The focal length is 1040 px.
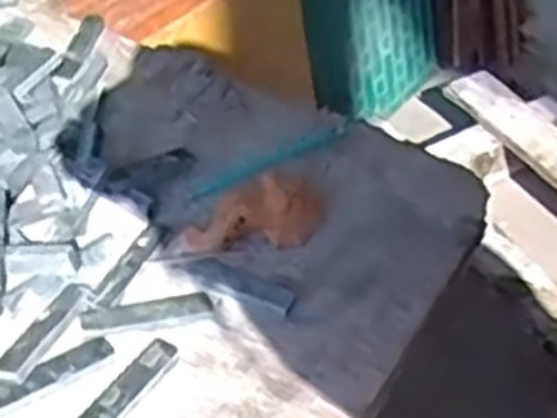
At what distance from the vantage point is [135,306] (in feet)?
1.616

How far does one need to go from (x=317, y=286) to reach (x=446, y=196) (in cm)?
9.2

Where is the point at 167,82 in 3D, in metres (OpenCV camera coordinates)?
(-0.066, -0.075, 0.627)

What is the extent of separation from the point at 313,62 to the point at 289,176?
25.17 inches

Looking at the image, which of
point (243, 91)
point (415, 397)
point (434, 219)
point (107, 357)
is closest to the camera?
point (107, 357)

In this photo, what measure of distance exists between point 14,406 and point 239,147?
20.1 centimetres

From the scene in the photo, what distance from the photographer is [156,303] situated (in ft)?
1.622

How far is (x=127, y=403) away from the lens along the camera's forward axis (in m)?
0.453

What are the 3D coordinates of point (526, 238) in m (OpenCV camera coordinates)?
(0.299, 0.035, 1.230)

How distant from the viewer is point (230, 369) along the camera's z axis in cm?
47.5

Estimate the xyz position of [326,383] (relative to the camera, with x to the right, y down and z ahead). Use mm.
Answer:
(22, 79, 469)

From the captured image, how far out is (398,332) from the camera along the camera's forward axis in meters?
0.489

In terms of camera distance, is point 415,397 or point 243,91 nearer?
point 243,91

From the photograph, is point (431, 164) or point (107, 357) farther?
point (431, 164)

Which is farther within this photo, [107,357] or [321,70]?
[321,70]

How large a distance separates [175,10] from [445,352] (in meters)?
0.463

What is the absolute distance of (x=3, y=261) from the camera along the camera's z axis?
49.0cm

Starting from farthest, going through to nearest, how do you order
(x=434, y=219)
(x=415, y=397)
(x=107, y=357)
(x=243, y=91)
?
(x=415, y=397), (x=243, y=91), (x=434, y=219), (x=107, y=357)

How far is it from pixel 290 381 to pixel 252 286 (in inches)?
2.20

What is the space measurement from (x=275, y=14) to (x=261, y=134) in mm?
505

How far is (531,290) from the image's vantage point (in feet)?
3.404

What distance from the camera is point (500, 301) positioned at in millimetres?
1033

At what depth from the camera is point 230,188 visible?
55.2 centimetres
